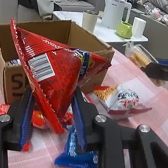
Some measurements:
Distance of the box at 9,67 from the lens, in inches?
About 8.4 in.
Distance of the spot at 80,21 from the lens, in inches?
About 45.7 in.
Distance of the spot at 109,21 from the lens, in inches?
About 49.5 in.
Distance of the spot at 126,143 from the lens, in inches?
About 3.0 in.
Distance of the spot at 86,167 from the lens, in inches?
About 8.6 in.
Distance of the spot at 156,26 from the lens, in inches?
About 53.1 in.
